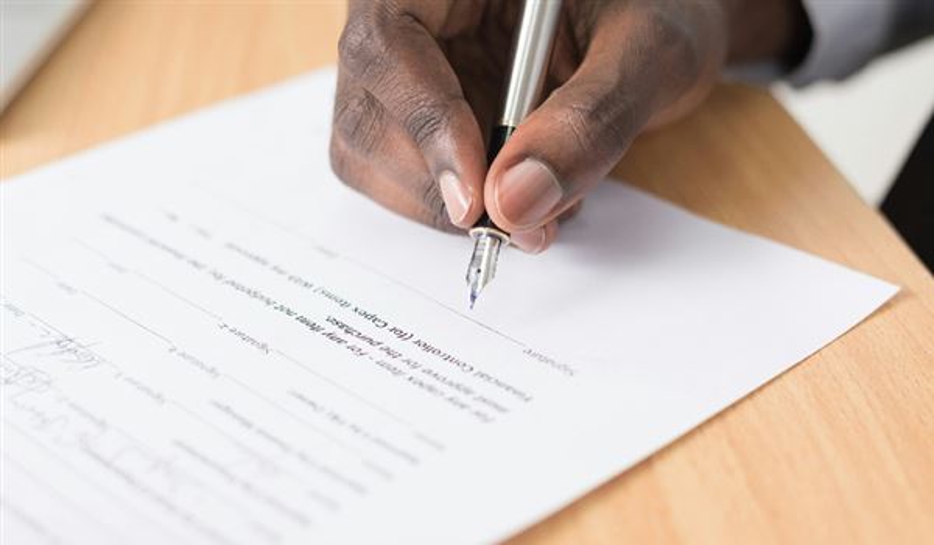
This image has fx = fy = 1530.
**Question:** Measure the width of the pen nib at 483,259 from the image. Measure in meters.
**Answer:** 0.007 meters

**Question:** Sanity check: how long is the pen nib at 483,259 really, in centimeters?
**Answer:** 2.1 centimeters

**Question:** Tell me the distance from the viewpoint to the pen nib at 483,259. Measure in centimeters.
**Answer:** 39.8 centimeters

